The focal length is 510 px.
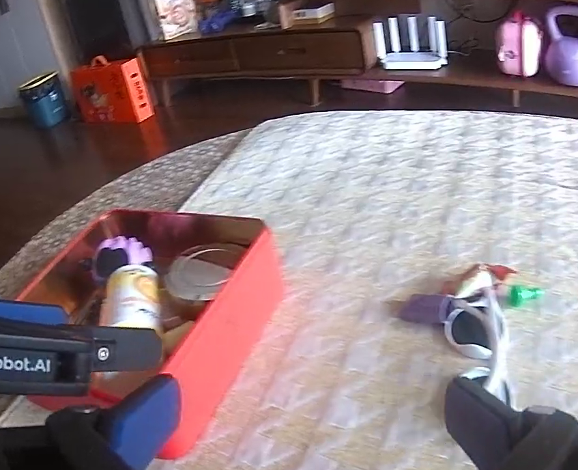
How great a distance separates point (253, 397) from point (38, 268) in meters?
0.350

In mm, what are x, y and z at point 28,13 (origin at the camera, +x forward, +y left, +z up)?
(2555, 1569, 1340)

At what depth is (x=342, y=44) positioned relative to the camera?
1790mm

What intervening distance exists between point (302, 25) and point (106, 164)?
0.984 metres

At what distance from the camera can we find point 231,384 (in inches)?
13.59

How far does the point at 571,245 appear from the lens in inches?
15.18

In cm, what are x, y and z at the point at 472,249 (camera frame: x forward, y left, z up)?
(41.0, -15.5, -1.1)

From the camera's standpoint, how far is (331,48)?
1.821 meters

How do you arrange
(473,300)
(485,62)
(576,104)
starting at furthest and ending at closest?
1. (485,62)
2. (576,104)
3. (473,300)

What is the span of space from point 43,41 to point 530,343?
309.6cm

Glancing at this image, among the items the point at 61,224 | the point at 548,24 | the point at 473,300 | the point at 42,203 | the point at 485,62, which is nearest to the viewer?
the point at 473,300

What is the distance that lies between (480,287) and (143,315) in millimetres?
244

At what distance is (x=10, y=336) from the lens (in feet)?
0.450

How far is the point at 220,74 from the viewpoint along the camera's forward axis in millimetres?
2153

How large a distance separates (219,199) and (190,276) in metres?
0.188

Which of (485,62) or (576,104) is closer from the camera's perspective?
(576,104)

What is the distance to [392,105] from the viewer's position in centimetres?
193.4

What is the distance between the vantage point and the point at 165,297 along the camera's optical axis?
0.388 m

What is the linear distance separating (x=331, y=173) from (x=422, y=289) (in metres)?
0.215

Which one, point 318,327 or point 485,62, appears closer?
point 318,327

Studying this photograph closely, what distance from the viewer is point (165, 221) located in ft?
1.445

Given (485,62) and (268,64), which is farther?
(268,64)

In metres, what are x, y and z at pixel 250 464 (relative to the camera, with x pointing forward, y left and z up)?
(0.288, 0.025, -0.140)
